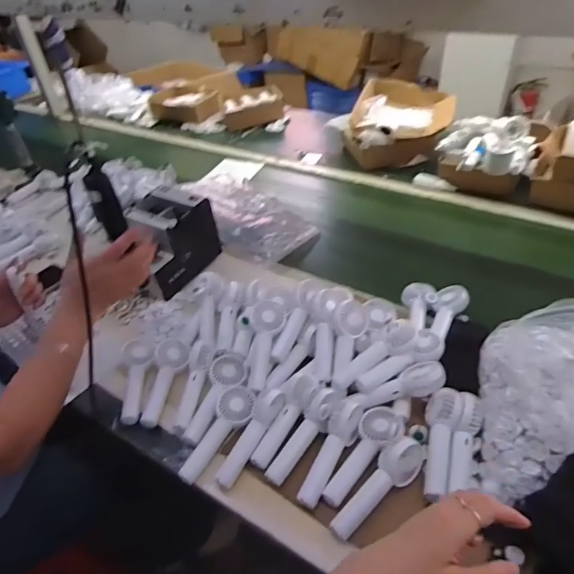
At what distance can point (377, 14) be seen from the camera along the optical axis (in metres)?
0.558

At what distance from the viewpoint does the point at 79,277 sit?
602 millimetres

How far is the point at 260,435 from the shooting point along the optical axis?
0.599 meters

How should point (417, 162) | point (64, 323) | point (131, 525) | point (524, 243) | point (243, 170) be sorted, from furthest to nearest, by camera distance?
1. point (243, 170)
2. point (417, 162)
3. point (524, 243)
4. point (131, 525)
5. point (64, 323)

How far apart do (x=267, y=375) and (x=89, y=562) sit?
22.89 inches

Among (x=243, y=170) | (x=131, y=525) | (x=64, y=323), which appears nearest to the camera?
(x=64, y=323)

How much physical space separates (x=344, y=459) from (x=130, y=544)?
66.7cm

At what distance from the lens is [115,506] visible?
915 millimetres

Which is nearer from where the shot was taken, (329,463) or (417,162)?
(329,463)

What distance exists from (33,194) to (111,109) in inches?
26.12

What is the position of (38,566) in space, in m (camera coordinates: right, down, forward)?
(-0.454, 0.510, 0.810)

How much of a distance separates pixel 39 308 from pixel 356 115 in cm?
93.3

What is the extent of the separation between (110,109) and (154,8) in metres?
1.186

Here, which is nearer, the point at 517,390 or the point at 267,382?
the point at 517,390

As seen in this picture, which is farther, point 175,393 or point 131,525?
point 131,525

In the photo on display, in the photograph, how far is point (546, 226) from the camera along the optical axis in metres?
1.010

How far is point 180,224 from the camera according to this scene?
0.824m

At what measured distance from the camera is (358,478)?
0.558 metres

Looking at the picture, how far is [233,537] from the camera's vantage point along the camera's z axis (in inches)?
46.25

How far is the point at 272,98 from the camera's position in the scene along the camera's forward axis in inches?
60.44

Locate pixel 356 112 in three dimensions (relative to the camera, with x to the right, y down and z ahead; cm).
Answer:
(19.5, -48.9, 123.9)

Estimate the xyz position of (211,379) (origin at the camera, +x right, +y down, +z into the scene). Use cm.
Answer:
(-11.6, 14.1, 67.7)

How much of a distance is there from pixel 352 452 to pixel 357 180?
2.591 feet
